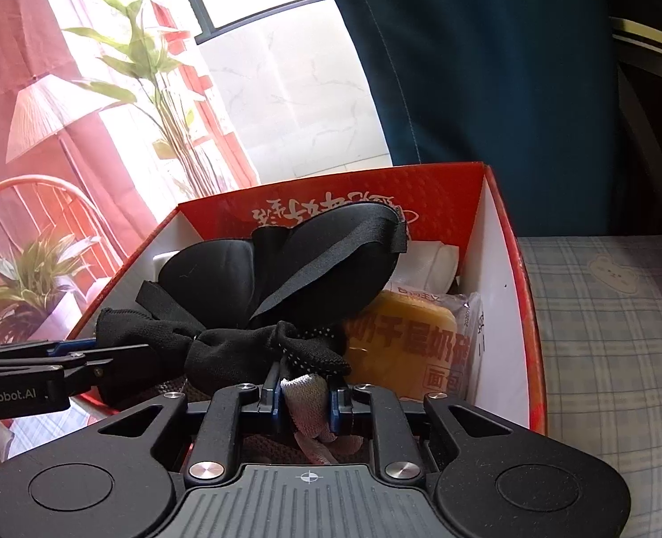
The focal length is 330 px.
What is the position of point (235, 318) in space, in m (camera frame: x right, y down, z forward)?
(-0.067, 0.035, 0.225)

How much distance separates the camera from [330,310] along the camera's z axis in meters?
0.166

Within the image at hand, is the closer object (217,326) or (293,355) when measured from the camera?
(293,355)

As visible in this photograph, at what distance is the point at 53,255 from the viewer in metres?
0.435

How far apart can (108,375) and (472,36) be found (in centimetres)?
39.7

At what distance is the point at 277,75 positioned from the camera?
64.01 inches

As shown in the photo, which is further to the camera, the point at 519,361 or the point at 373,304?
the point at 373,304

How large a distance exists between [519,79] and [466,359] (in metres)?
0.270

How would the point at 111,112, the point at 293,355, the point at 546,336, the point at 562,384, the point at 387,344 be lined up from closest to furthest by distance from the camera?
the point at 293,355
the point at 387,344
the point at 562,384
the point at 546,336
the point at 111,112

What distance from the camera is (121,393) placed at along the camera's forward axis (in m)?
0.157

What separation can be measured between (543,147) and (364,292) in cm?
28.2

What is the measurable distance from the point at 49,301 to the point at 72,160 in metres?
0.266

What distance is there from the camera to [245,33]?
146.0cm

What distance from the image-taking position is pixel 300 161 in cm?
195.4

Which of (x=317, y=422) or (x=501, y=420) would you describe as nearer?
(x=501, y=420)

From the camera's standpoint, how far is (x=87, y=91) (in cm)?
46.2

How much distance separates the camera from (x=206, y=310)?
23.4 cm

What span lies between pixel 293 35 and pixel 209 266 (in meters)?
1.774

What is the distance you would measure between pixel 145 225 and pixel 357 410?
703 mm

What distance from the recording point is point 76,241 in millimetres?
482

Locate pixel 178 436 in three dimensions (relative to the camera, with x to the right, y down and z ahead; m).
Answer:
(-0.038, 0.042, 0.069)

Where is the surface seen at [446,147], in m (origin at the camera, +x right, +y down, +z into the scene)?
(0.129, -0.136, 0.337)

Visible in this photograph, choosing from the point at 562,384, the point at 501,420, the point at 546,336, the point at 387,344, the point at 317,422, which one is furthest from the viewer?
the point at 546,336
